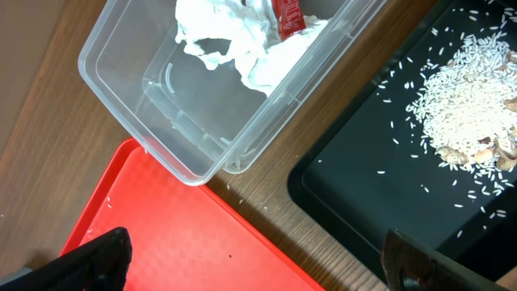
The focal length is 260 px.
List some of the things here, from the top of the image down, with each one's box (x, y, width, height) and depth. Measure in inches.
1. clear plastic container: [78, 0, 308, 185]; 13.1 in
2. black tray: [288, 0, 229, 280]; 10.8 in
3. red sauce packet: [271, 0, 35, 41]; 10.0 in
4. white rice pile: [406, 32, 111, 126]; 9.6 in
5. brown food scrap: [503, 98, 14, 14]; 9.1 in
6. red plastic tray: [61, 139, 261, 152]; 13.8 in
7. brown food scrap: [437, 146, 32, 19]; 9.9 in
8. brown food scrap: [474, 148, 21, 15]; 9.5 in
9. brown food scrap: [496, 157, 21, 14]; 9.3 in

